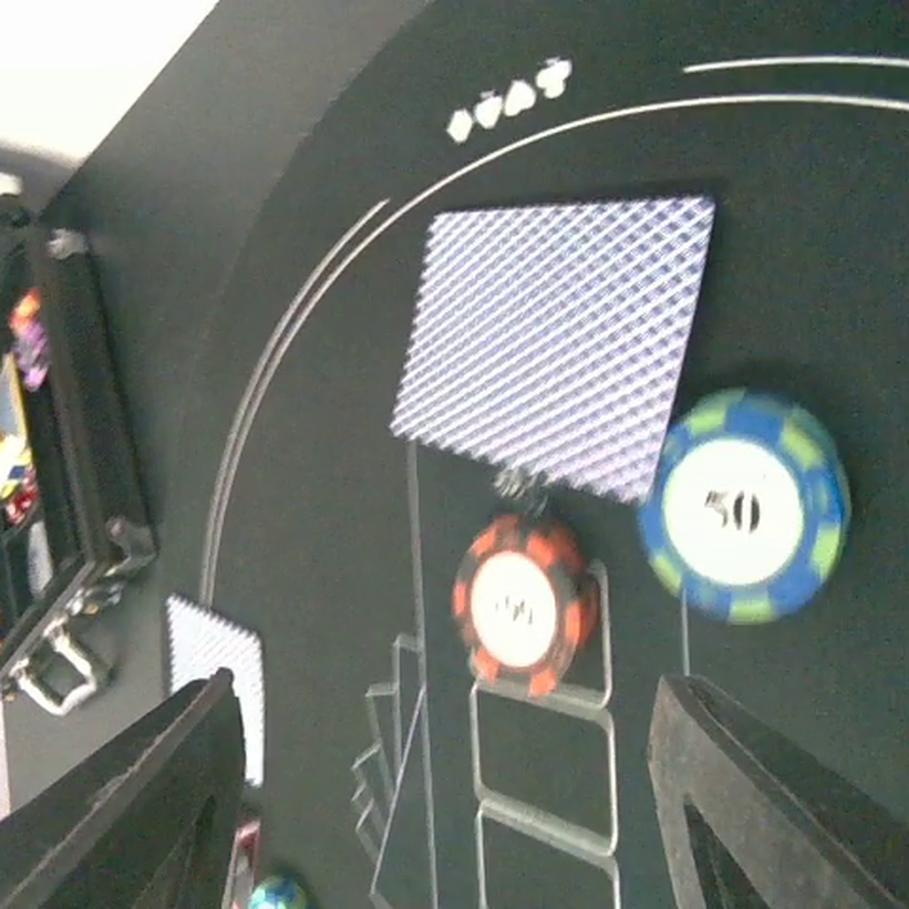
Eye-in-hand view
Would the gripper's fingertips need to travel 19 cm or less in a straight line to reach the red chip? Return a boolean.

True

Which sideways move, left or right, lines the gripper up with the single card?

Right

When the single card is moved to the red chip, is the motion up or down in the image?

Down

